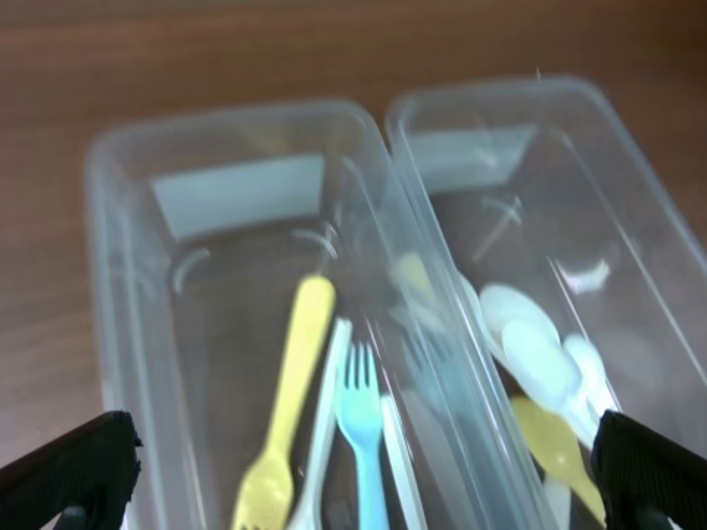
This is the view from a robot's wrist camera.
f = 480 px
(1) From the gripper's perspective, how far above or below its aim is the yellow spoon @ x=548, y=435 (centimetres)? Roughly is fine.
Solution: Down 13 centimeters.
(2) Is the gripper going to be short of the pale blue plastic fork even after moving 31 centimeters in the direction it points? (Y/N)
Solution: N.
(3) Is the container @ x=545, y=208 located on the left relative to the gripper in this image? (Y/N)
Solution: N.
(4) Tell me the along-axis distance from the gripper's tips to the fork handle @ x=371, y=501. In centimetres, please. Roughly is fine.
Solution: 10 centimeters.
(5) The yellow spoon @ x=548, y=435, left or right of the fingertips, and how much (centimetres)? Roughly is fine.
Solution: Right 10 centimeters.
(6) How far should the end effector advance along its axis to be level with the container @ x=545, y=208 (centimetres)? Roughly is fine.
Solution: 25 centimeters.
